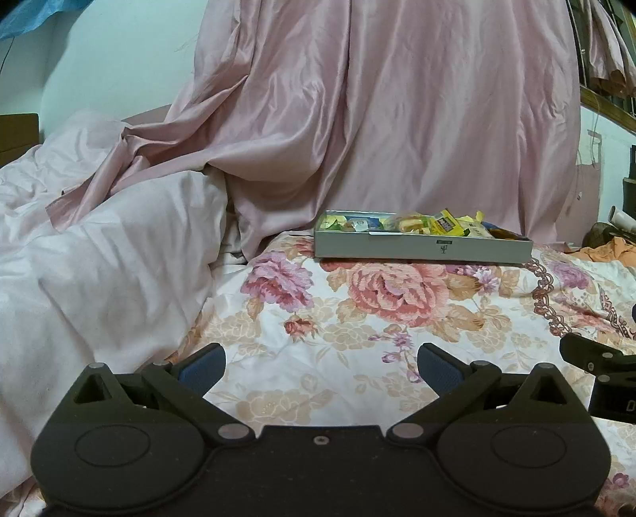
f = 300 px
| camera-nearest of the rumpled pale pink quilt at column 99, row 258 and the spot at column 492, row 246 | The rumpled pale pink quilt at column 99, row 258 |
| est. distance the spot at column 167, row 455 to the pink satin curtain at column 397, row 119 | 76.6 cm |
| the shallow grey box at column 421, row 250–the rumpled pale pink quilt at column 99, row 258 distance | 38.6 cm |
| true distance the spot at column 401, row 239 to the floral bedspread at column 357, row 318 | 12.3 cm |
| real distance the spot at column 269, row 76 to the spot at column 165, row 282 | 50.3 cm |
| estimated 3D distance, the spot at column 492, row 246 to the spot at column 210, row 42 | 67.5 cm |
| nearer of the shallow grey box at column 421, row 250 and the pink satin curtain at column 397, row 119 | The shallow grey box |
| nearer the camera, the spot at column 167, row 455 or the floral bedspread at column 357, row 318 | The spot at column 167, row 455 |
